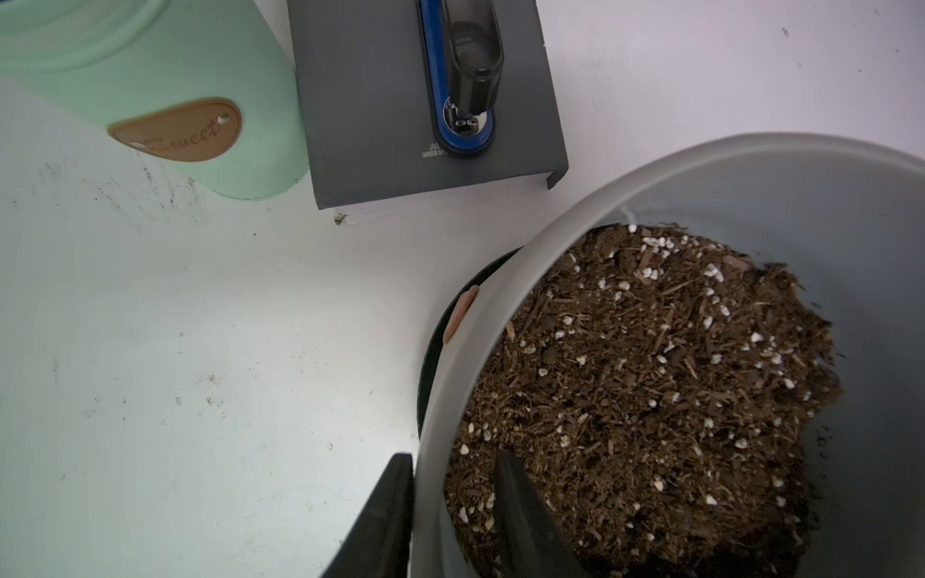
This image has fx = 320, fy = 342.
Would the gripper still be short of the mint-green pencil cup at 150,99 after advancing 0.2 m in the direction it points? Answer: nope
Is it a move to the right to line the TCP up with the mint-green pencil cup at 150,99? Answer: nope
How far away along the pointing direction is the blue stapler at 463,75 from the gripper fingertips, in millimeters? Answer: That'd be 133 mm.
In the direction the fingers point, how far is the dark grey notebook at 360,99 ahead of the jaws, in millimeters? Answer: Looks like 185 mm.
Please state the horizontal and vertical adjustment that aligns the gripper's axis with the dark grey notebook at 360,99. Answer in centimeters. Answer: Move 6.5 cm left and 9.4 cm up.
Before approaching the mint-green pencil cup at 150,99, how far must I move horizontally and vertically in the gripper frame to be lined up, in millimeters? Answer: Move 134 mm left and 92 mm up.
